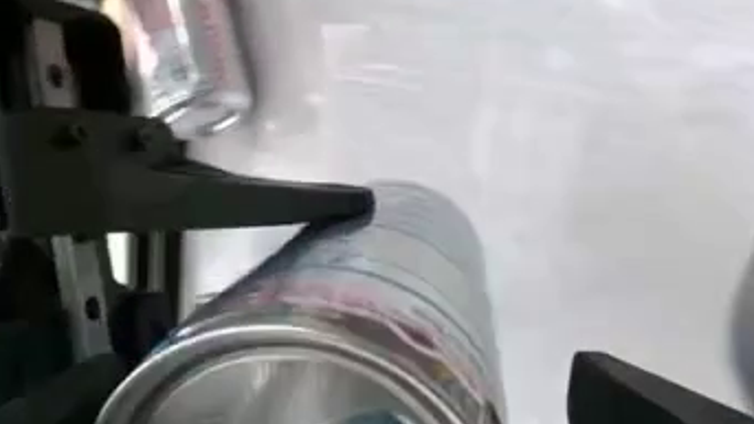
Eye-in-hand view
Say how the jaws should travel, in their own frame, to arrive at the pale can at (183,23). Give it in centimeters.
Left: 7.5 centimetres, up: 4.1 centimetres and forward: 34.4 centimetres.
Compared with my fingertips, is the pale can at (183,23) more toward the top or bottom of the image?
Top.
